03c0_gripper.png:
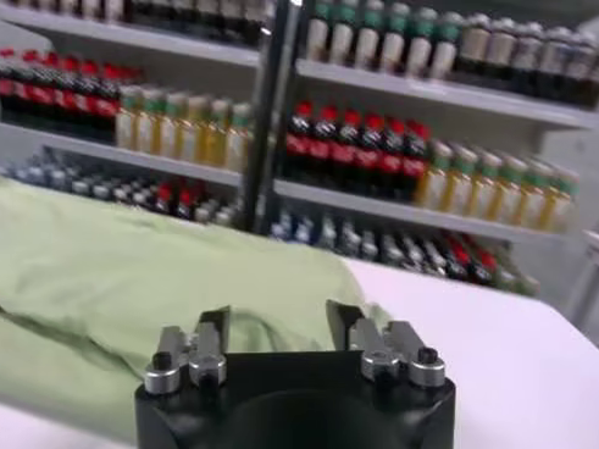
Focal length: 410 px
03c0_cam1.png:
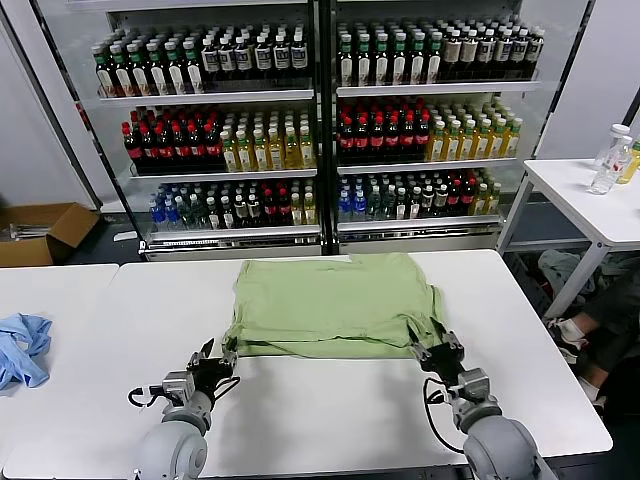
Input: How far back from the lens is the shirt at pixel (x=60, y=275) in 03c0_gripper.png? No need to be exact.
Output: ~36 centimetres
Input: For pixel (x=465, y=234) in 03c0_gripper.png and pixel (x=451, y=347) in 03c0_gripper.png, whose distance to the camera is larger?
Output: Pixel (x=465, y=234) in 03c0_gripper.png
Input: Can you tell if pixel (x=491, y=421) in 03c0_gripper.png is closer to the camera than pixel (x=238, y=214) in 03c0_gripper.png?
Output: Yes
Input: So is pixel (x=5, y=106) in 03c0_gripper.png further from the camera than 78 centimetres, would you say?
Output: Yes
